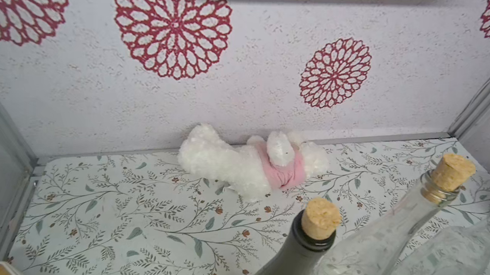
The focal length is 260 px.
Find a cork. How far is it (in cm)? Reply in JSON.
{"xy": [322, 217], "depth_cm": 16.1}
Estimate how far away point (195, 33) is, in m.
0.492
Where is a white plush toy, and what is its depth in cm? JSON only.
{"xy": [260, 167], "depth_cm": 50.4}
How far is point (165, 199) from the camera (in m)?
0.556
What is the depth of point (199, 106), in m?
0.608
